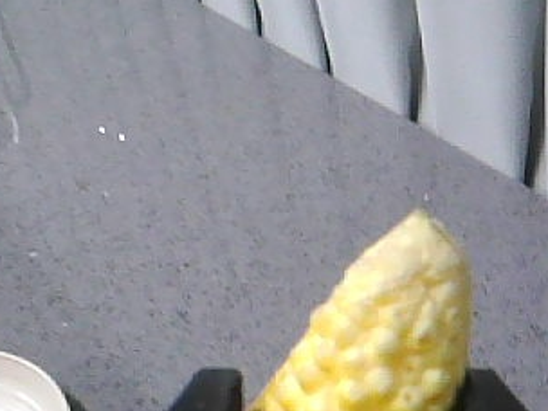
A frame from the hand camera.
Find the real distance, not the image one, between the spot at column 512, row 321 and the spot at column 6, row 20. 73.5 cm
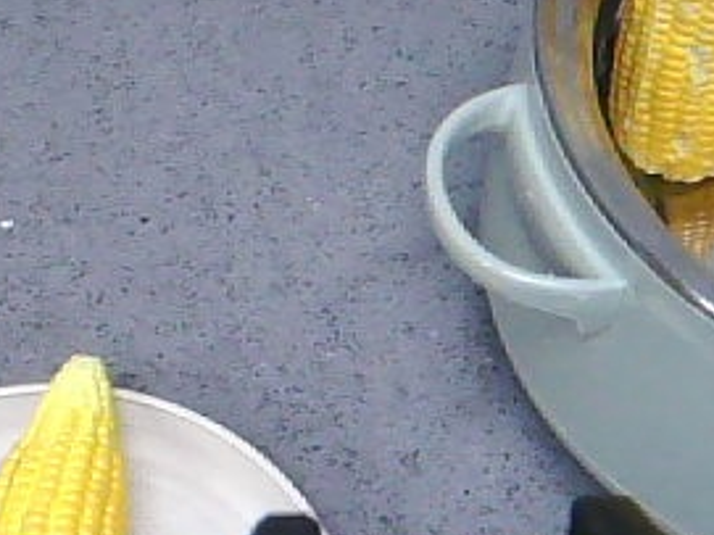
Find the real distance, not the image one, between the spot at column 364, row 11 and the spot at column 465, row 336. 16.0 cm
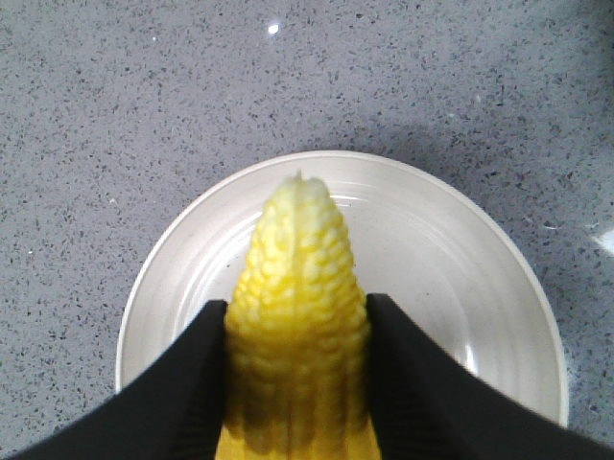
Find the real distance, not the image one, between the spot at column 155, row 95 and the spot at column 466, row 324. 20.6 cm
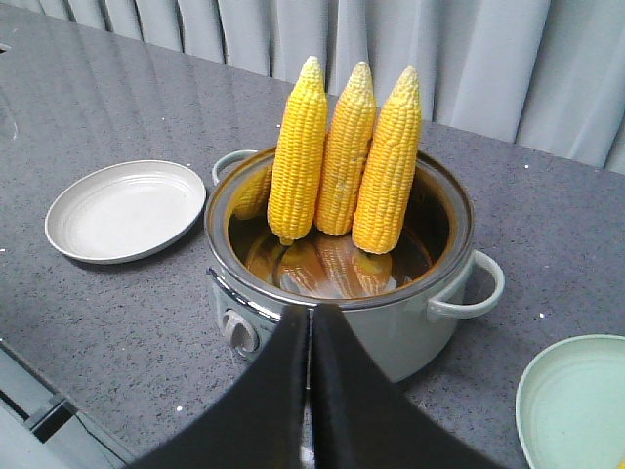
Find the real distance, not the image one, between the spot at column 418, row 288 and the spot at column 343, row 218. 15.7 cm
